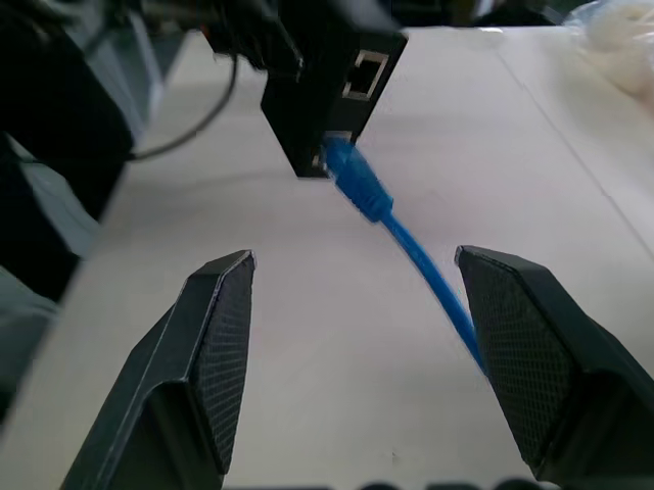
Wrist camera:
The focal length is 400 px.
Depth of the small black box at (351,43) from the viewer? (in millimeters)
112 millimeters.
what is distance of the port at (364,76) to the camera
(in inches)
4.6 inches.
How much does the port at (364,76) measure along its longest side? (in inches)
0.6 inches.
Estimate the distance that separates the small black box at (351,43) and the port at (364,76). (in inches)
0.4 inches.
